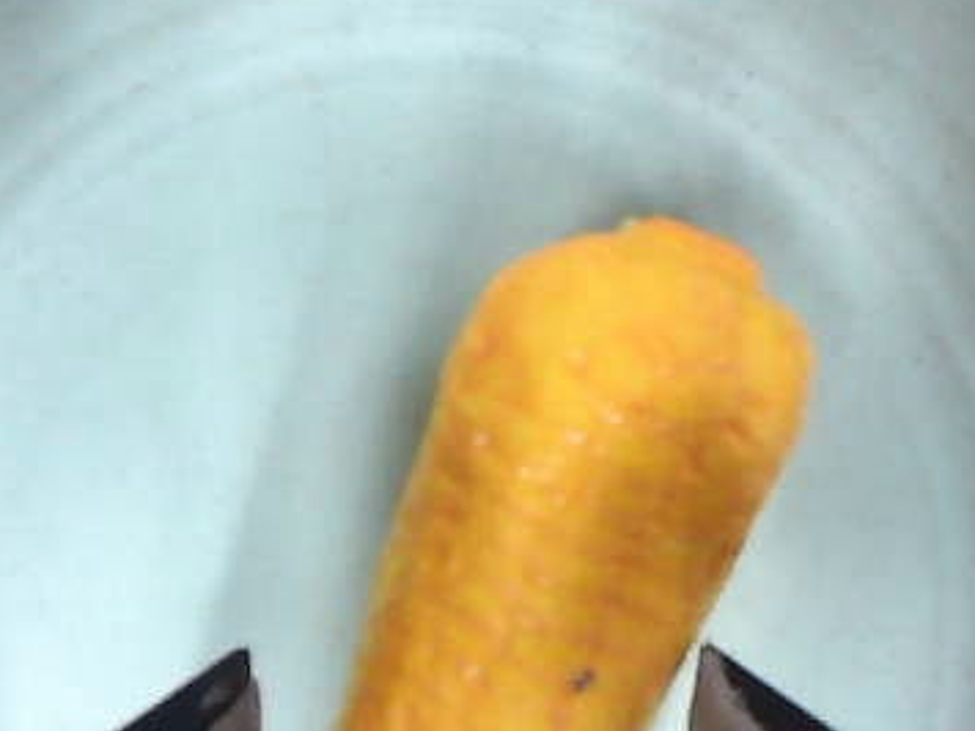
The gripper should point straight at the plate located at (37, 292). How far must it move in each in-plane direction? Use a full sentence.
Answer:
Lining up the fingers on the plate means moving them 5.7 cm to the left and 3.2 cm up.
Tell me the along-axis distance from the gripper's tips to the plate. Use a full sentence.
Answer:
Depth-wise, along the approach, the plate lies in front of the fingers by 4.3 cm.
